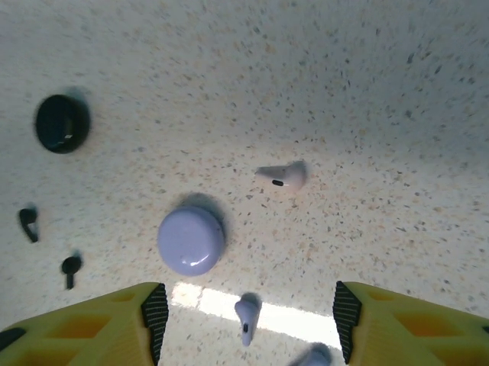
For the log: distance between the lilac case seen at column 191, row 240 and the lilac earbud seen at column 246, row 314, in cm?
approx. 6.2 centimetres
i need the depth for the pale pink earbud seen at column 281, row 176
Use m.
approx. 0.197 metres
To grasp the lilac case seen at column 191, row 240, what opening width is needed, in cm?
approx. 4.8 centimetres
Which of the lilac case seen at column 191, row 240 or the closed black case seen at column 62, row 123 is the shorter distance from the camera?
the lilac case
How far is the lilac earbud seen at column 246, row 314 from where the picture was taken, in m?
approx. 0.202 metres
